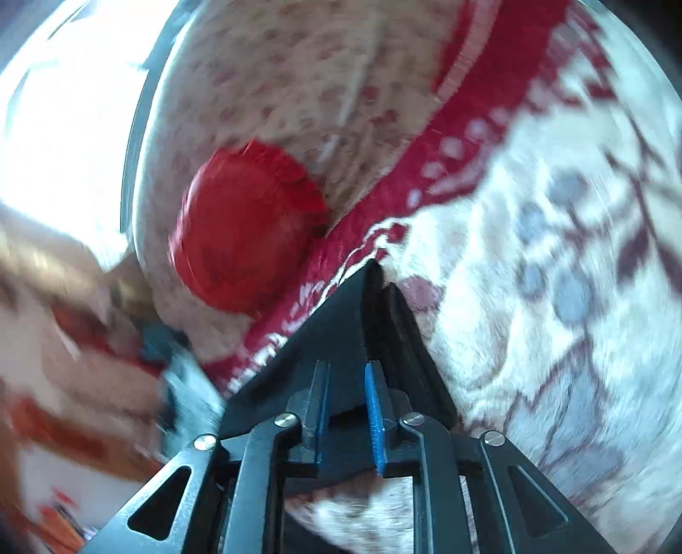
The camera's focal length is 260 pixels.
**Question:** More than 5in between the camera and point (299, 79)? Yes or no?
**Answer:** yes

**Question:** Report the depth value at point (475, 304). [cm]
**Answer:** 14.1cm

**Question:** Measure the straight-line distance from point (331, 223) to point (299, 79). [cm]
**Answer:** 29.1cm

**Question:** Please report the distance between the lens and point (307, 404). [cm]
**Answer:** 9.0cm

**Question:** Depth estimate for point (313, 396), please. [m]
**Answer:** 0.094m

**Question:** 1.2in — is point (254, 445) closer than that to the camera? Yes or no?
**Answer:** no

